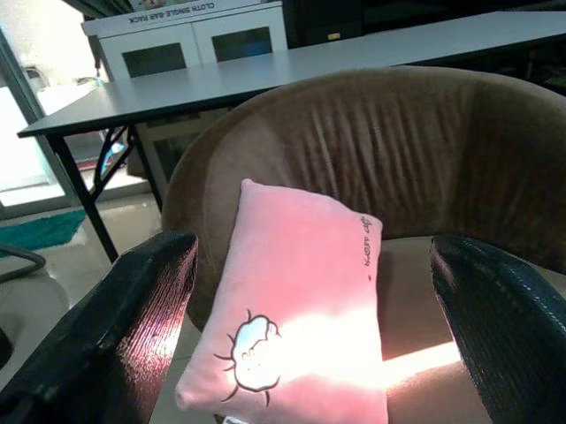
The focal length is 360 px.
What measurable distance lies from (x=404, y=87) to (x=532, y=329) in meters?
0.816

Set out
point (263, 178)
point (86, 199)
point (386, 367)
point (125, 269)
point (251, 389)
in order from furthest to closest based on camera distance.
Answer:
point (86, 199) → point (263, 178) → point (386, 367) → point (251, 389) → point (125, 269)

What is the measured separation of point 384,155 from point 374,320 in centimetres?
39.1

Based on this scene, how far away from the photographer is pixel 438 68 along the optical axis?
821mm

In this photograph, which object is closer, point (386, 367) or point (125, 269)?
point (125, 269)

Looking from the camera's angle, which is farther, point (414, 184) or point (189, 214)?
point (414, 184)

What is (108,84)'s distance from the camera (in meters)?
1.384

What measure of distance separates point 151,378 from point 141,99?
1079mm

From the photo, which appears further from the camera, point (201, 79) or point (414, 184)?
point (201, 79)

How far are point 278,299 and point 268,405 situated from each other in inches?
4.94

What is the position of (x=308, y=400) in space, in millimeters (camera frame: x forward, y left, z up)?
(425, -26, -223)

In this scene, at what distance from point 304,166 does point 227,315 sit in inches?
15.52

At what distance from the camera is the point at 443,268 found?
0.096 meters

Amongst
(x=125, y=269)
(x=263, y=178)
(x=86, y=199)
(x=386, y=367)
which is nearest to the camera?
(x=125, y=269)

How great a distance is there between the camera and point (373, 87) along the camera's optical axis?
80.1 cm

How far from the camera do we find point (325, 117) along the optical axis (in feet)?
2.576

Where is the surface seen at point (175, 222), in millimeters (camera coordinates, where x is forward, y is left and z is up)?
(614, 187, -19)

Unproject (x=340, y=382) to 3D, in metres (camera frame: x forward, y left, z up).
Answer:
(0.445, -0.067, -0.212)

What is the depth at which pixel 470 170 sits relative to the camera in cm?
76.4

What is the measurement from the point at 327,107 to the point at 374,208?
24.5cm

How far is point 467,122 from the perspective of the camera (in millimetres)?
758

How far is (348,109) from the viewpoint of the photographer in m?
0.791

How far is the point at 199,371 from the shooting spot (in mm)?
431
